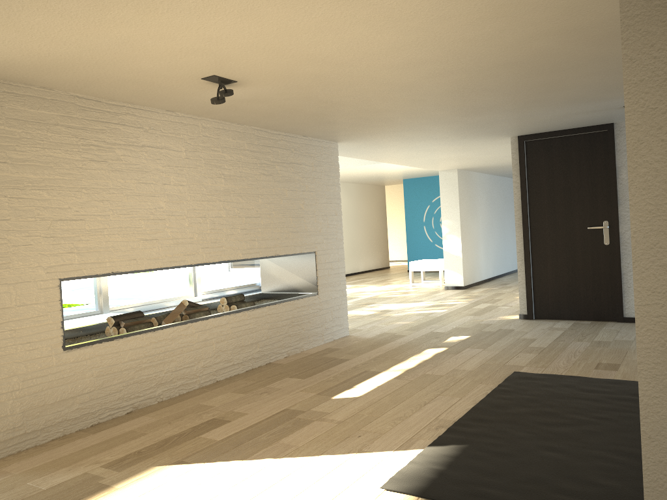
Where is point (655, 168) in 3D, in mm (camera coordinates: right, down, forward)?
(666, -154, 1195)

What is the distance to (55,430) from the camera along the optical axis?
319cm

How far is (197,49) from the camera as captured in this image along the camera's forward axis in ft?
8.93

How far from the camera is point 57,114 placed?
3.29 m

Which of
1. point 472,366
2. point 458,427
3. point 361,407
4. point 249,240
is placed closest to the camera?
point 458,427

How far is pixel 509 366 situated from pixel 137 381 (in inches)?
102

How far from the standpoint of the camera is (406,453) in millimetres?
2700

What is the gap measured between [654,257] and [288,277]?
4.54m

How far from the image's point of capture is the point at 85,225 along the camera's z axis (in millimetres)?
3398

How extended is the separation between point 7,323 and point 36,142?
0.99 m

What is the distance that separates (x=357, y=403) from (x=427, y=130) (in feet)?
9.42

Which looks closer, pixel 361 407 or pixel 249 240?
pixel 361 407

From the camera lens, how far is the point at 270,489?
2.40m

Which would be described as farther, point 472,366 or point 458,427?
point 472,366

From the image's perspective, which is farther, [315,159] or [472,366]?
[315,159]

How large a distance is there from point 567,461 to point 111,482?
2.00m

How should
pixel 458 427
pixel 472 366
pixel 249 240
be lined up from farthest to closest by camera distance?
pixel 249 240, pixel 472 366, pixel 458 427

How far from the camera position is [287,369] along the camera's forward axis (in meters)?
4.53

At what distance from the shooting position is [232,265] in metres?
10.7

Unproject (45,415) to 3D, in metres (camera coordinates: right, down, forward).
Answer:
(-1.57, 0.94, 3.16)

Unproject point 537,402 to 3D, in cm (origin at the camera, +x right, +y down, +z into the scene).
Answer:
(117, 91, 331)

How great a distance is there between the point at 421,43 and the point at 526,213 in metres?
3.68

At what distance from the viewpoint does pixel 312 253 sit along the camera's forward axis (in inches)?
214
